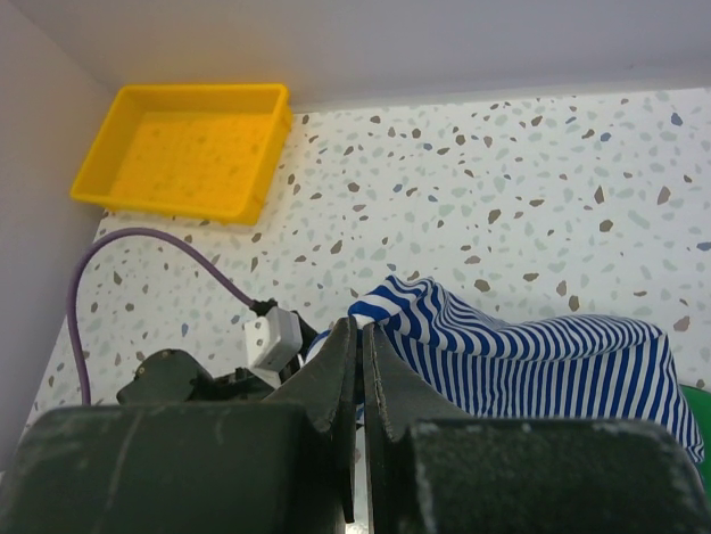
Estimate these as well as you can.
**Question:** In three-dimensional space, how far apart are point 519,506 and point 222,33?
**Answer:** Estimated: 79.2 cm.

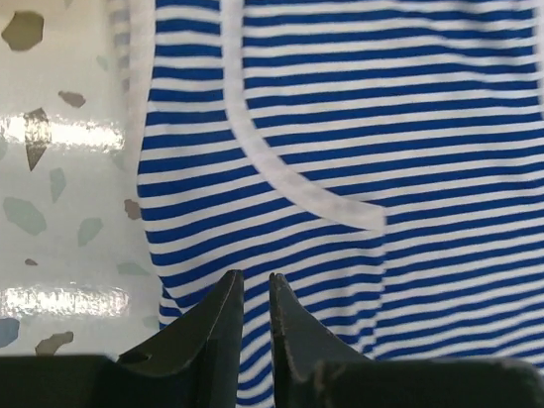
**Question:** In three-dimensional space, how far apart are point 492,25 and point 244,219?
**Answer:** Estimated: 17.2 cm.

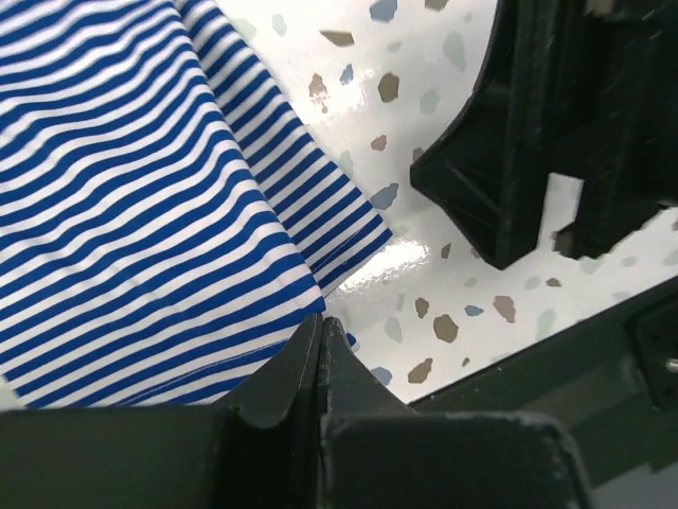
**Question:** In three-dimensional space, how far apart are point 69,51 and point 268,490?
**Answer:** Estimated: 23.6 cm.

